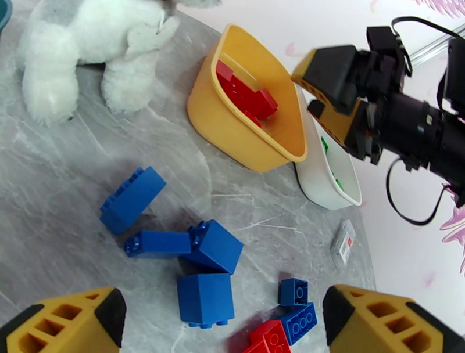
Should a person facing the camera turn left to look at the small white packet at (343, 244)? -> Yes.
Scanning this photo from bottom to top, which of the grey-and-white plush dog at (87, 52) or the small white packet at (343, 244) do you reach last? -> The grey-and-white plush dog.
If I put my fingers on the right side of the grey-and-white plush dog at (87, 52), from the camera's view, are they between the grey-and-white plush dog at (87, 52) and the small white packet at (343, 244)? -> Yes.
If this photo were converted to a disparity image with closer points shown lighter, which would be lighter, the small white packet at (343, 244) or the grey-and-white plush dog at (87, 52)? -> The grey-and-white plush dog.
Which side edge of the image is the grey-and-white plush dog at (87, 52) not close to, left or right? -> Right.
